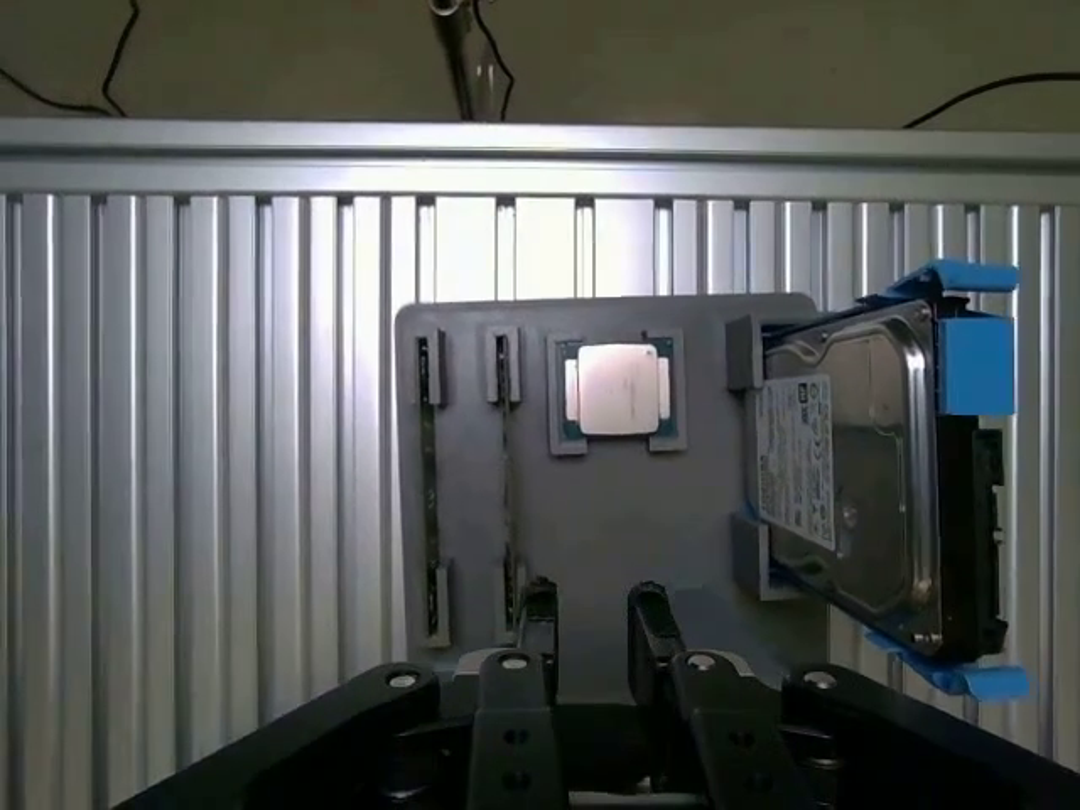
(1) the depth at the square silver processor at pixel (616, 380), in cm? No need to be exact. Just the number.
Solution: 31
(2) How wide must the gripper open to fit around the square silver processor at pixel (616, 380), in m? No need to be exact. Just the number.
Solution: 0.05
